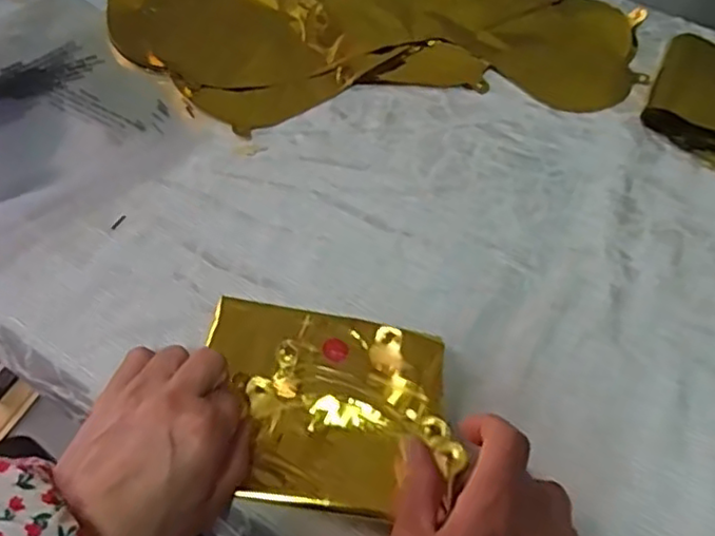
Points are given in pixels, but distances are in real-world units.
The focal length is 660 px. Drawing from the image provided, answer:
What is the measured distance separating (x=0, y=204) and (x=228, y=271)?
0.534 ft

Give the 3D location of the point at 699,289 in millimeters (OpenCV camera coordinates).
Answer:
(229, 12, 497)

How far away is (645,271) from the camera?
0.50 metres

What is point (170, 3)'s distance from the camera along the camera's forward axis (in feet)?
1.85

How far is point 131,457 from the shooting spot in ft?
0.97

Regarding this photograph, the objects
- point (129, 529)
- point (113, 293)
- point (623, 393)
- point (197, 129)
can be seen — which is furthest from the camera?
point (197, 129)

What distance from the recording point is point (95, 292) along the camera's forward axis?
0.40 metres

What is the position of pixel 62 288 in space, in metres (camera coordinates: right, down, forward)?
(-0.183, 0.013, 0.391)

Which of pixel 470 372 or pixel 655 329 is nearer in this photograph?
pixel 470 372

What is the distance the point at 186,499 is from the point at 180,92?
32.7cm

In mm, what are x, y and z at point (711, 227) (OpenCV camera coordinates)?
(256, -33, 533)

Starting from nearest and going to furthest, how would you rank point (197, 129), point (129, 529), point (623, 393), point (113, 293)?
1. point (129, 529)
2. point (113, 293)
3. point (623, 393)
4. point (197, 129)

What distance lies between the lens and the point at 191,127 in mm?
495

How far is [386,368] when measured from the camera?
39.7 cm

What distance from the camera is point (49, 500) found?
0.27m

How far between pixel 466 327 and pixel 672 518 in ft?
0.47

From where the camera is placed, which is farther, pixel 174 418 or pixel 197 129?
pixel 197 129

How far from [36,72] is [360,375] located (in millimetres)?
351

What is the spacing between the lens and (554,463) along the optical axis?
0.41 m

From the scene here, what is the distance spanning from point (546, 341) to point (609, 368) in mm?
39

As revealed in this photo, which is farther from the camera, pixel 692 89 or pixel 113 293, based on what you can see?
pixel 692 89

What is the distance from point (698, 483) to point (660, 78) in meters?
0.34

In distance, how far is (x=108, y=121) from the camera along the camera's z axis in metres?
0.48
